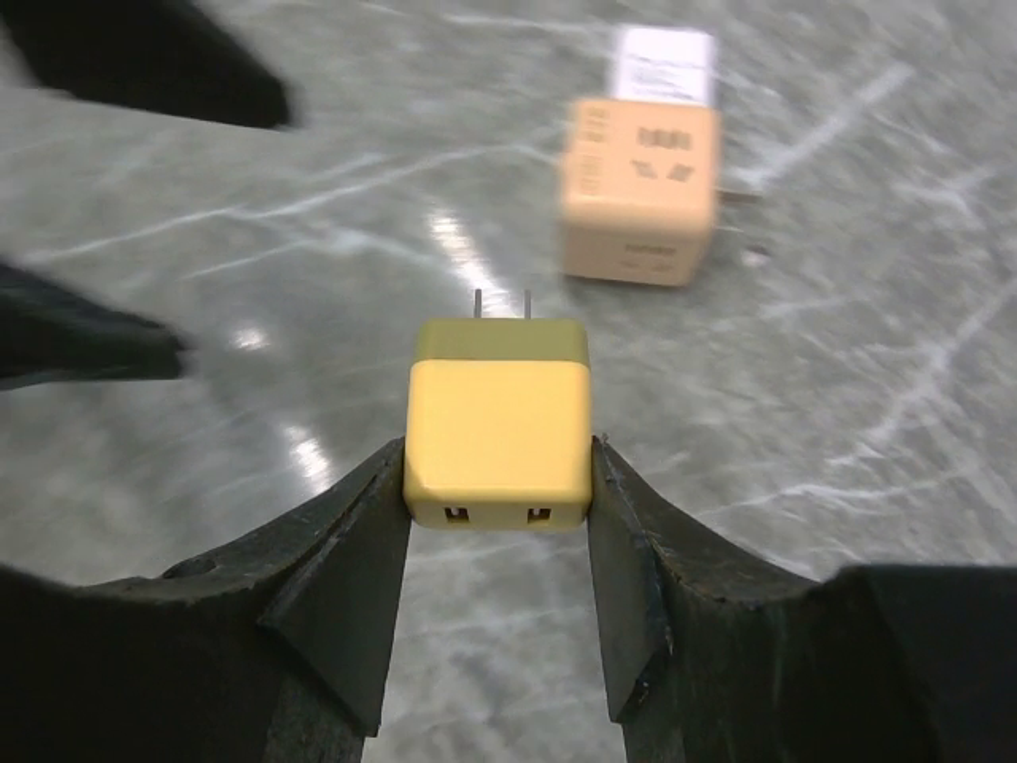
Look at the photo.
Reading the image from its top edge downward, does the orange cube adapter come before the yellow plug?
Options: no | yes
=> yes
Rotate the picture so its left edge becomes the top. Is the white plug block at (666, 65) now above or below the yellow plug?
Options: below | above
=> below
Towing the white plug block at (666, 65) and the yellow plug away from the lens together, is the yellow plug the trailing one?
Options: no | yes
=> yes
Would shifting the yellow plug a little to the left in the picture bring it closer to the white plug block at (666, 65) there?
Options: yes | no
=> no
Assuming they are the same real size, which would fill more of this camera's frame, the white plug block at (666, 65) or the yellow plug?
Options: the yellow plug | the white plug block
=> the yellow plug
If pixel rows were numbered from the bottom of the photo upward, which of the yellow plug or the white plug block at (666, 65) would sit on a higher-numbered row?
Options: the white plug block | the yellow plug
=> the white plug block
